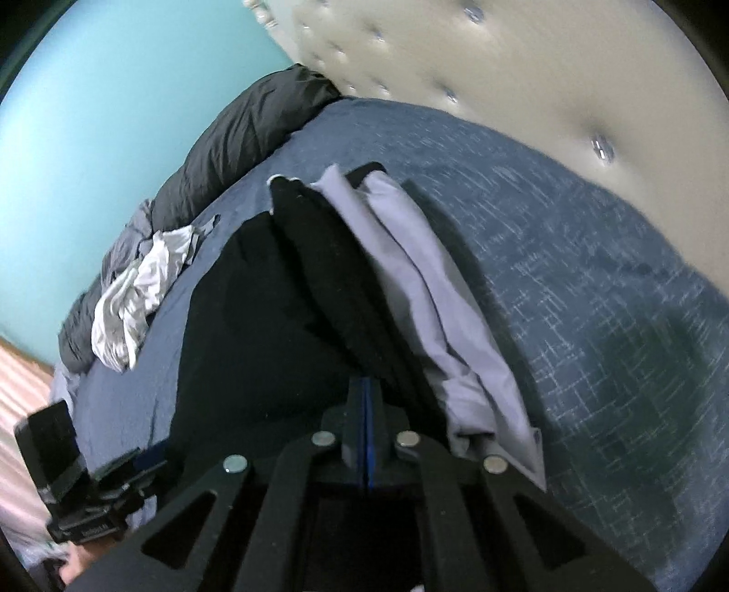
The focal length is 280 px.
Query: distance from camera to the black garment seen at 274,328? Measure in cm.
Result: 15.4
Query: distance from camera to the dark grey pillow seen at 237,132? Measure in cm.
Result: 58.7
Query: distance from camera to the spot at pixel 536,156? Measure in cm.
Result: 16.8
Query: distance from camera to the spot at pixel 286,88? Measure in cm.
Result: 52.5
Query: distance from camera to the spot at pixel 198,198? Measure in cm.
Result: 68.3
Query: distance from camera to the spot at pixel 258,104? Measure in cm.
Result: 55.2
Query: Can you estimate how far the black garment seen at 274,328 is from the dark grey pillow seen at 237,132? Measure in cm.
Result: 72.0
